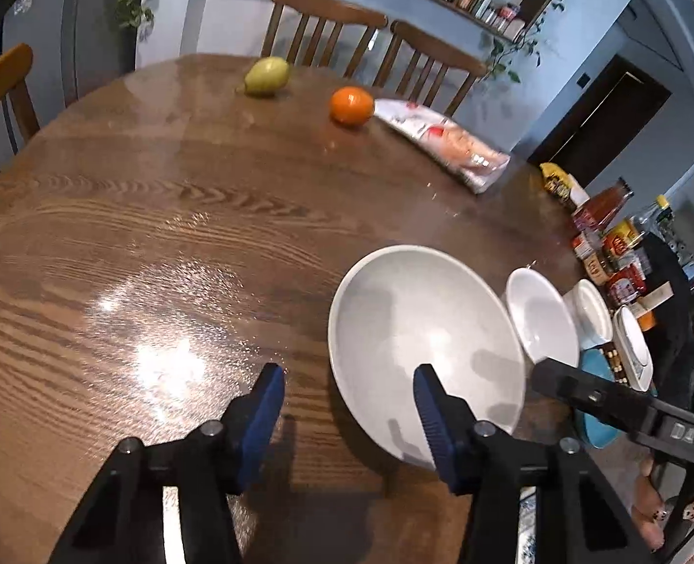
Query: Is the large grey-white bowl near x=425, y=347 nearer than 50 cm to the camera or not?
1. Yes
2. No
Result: 1. Yes
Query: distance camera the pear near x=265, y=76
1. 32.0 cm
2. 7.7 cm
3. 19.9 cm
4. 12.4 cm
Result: 1. 32.0 cm
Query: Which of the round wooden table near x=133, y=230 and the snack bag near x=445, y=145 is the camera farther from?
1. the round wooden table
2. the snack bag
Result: 2. the snack bag
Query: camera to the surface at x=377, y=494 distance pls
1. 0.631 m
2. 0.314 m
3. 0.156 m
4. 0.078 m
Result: 3. 0.156 m
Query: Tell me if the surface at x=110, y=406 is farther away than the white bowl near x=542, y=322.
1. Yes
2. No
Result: 2. No
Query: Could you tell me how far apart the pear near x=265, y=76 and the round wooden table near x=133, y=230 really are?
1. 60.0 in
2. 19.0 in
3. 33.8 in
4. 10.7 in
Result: 4. 10.7 in
